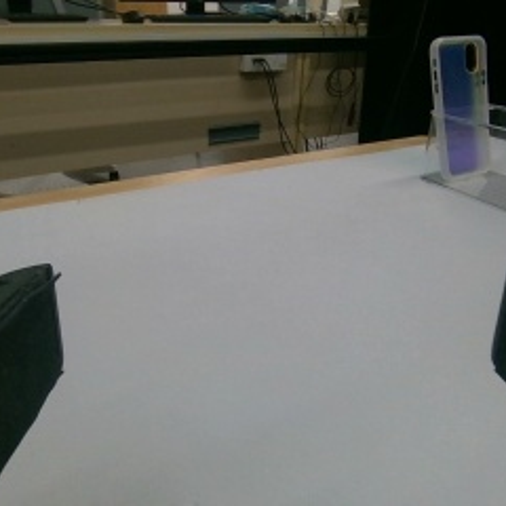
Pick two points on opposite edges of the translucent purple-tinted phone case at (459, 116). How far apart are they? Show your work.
True size ≈ 14.8 cm
Opposite edges: (459, 36), (459, 178)
Size in the image = 178 − 36 = 142 px
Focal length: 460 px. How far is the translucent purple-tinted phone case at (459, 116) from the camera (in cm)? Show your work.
Depth = focal length × true size / size in the image = 460 × 14.8 / 142 = 47.9 cm
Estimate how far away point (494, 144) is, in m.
0.457
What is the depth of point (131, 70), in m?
1.424
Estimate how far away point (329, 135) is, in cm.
187.8
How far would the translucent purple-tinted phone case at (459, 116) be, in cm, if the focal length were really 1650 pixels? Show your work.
Depth = focal length × true size / size in the image = 1650 × 14.8 / 142 = 172.0 cm
